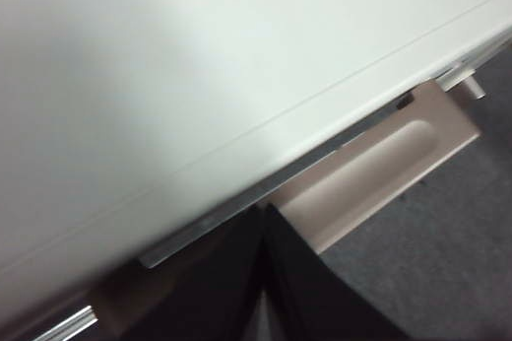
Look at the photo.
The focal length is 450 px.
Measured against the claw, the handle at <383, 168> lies right.
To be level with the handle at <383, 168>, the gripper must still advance 0.021 m.
